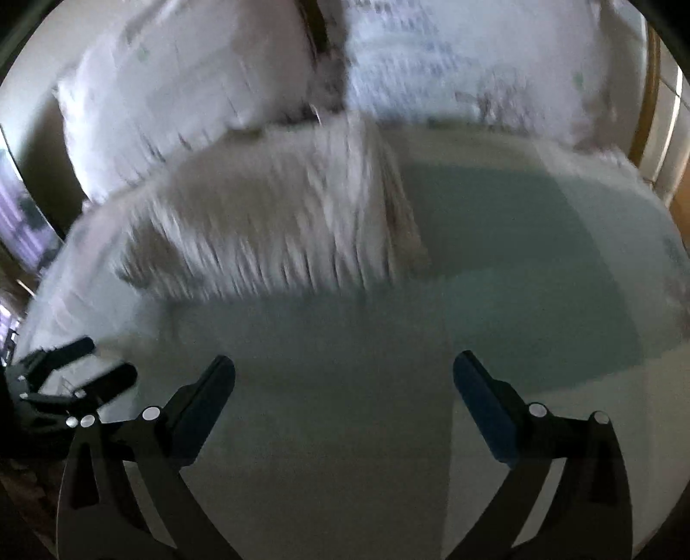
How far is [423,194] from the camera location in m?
0.16

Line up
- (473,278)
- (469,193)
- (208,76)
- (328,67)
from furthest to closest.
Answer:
(328,67) → (208,76) → (469,193) → (473,278)

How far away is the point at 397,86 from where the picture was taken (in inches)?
9.06

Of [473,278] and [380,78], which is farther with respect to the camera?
[380,78]

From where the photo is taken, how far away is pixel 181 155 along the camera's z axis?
25.9 centimetres

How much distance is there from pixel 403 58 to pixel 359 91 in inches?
2.58

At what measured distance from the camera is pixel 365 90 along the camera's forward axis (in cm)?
24.4

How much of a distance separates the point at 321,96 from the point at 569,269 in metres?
0.30

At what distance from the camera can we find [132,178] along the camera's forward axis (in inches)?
10.72

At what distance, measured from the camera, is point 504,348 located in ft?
0.34

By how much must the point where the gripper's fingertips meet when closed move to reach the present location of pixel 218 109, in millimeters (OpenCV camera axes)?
(-145, -233, 102)

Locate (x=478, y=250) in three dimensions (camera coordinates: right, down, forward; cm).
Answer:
(7.6, -1.8, 13.7)

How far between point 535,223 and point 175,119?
0.38 meters

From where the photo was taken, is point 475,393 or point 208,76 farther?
point 208,76

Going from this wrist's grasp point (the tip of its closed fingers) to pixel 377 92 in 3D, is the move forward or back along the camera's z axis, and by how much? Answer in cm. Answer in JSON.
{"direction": "forward", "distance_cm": 11.3}

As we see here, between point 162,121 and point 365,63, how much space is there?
0.25 m

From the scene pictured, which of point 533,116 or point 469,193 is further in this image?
point 533,116

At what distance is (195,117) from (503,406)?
369 mm

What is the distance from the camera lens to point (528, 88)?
182mm

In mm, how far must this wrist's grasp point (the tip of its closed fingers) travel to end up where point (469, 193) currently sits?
132

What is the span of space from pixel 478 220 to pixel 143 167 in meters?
0.42

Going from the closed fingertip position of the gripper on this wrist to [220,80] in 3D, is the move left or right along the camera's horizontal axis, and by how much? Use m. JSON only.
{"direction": "left", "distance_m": 0.135}

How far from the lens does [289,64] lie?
211 millimetres

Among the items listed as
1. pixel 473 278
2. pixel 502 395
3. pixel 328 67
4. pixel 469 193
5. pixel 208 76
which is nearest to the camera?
pixel 502 395

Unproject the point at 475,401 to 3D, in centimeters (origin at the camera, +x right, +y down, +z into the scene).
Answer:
(4.7, 4.3, 8.1)

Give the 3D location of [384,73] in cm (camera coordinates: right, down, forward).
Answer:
(4.3, -22.8, 22.3)

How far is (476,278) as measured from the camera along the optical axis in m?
0.13
